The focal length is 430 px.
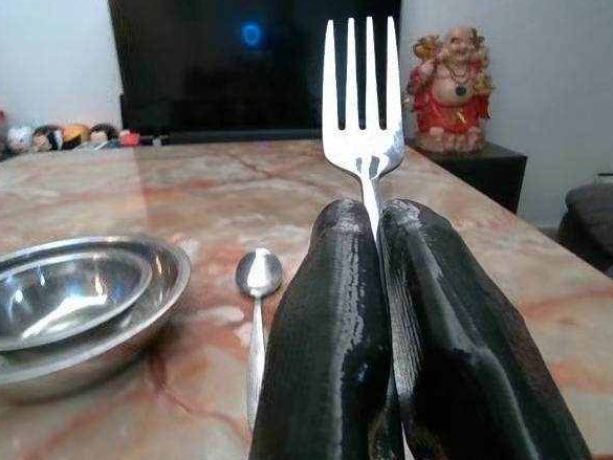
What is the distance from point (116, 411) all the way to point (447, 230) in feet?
0.774

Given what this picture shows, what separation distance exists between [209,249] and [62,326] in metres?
0.173

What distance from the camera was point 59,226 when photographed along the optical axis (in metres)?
0.522

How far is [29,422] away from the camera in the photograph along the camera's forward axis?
0.235 meters

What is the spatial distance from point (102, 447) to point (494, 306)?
0.230m

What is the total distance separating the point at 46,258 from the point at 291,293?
323 millimetres

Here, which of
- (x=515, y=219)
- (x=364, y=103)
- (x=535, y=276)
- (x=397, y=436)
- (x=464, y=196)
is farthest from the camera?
(x=464, y=196)

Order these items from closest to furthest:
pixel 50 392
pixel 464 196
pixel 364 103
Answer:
pixel 364 103
pixel 50 392
pixel 464 196

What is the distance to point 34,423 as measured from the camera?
0.235m

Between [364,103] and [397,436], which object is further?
[364,103]

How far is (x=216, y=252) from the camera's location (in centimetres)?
43.9

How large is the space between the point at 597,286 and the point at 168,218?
46.6cm

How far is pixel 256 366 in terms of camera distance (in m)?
0.273

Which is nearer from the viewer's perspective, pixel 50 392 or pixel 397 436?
pixel 397 436

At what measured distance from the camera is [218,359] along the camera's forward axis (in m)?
0.282

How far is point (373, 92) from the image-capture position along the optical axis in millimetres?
131

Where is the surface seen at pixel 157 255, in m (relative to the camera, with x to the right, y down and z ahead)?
(-0.116, 0.020, 0.331)

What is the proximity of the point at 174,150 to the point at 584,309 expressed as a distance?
84.3 centimetres

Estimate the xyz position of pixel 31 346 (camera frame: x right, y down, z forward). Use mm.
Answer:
(-148, 63, 227)

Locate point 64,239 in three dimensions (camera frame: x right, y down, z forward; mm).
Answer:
(-200, 8, 349)

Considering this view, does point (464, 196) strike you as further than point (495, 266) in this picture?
Yes

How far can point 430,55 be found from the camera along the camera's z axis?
1.611 meters

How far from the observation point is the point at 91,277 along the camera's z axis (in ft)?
1.038
